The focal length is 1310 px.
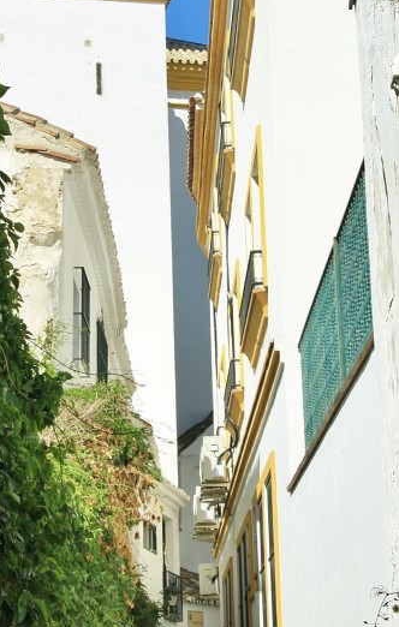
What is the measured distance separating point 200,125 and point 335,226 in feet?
37.5

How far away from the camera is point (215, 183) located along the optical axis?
20.6m

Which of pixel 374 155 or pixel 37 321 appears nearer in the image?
pixel 374 155

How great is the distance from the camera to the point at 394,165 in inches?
205

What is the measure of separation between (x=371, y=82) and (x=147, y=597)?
11896mm

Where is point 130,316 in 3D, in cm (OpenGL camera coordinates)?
(-128, -5, -2446)

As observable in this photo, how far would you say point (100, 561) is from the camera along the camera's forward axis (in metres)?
9.95

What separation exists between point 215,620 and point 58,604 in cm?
2465

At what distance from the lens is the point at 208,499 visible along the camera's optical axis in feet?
74.1

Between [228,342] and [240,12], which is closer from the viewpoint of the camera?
[240,12]

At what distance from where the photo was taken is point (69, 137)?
40.7 ft

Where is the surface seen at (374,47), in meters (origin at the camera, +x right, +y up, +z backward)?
(0.76, 1.16, -5.69)

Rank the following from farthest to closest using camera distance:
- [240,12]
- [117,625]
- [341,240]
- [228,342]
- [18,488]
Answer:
[228,342], [240,12], [117,625], [341,240], [18,488]

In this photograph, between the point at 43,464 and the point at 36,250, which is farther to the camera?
the point at 36,250

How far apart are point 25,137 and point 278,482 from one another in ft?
12.8

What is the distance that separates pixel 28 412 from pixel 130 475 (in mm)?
5147

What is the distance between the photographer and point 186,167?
31584 millimetres

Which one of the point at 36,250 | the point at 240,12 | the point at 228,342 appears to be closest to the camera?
the point at 36,250

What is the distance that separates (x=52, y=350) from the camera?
10557mm

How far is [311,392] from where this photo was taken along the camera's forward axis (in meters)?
9.66

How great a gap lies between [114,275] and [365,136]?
1044cm

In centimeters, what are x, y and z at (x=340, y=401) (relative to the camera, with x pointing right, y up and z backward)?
(80, -50, -748)

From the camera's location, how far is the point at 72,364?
11790 millimetres
